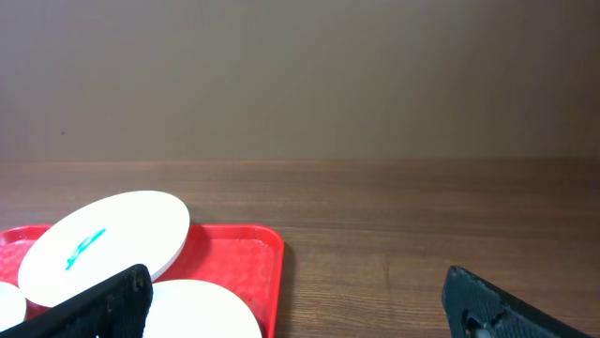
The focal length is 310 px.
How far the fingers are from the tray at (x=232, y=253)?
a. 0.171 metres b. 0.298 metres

b.

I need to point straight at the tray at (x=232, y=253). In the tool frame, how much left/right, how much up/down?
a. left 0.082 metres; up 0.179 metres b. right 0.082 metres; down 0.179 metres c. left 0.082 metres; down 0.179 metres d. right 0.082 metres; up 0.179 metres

c.

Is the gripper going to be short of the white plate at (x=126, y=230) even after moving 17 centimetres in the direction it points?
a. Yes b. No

a.

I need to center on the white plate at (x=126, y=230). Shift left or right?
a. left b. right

a.

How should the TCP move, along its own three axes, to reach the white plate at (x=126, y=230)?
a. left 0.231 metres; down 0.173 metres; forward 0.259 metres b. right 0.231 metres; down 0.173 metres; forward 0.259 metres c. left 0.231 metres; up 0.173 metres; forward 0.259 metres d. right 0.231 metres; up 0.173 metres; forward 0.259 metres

a.

